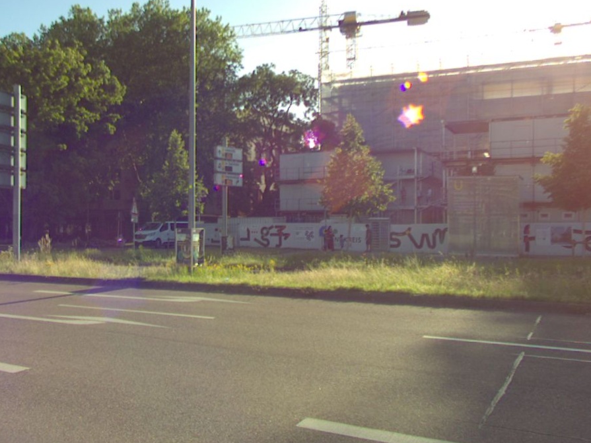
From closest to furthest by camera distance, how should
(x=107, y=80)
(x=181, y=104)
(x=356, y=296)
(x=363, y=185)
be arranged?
(x=356, y=296)
(x=363, y=185)
(x=107, y=80)
(x=181, y=104)

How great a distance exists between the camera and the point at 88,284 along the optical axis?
1433 cm

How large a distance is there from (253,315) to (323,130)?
64.7 metres

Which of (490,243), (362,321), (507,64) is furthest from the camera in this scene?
(507,64)

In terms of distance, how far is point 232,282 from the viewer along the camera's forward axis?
14.2m

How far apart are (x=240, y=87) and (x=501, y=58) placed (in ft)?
102

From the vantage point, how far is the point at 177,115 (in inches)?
2357

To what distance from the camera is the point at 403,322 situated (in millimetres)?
9755

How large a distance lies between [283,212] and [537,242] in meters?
23.9

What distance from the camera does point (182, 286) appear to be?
1345 cm

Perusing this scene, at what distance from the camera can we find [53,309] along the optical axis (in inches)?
414

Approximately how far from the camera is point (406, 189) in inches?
2695

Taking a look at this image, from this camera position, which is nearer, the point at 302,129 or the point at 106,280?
the point at 106,280

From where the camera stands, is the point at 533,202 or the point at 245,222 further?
the point at 245,222

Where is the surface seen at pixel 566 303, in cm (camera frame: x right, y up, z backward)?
(398, -119, -1110)

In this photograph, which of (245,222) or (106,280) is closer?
(106,280)

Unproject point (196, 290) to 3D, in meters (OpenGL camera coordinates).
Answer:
(-2.02, -1.36, -13.28)

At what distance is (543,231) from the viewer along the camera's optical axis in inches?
1772

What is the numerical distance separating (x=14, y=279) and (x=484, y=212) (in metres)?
27.7

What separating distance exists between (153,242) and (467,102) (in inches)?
2035

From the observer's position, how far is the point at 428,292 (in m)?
12.0

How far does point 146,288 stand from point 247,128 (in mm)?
56726

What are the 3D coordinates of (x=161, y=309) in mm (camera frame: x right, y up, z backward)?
(-2199, -1419, -10681)
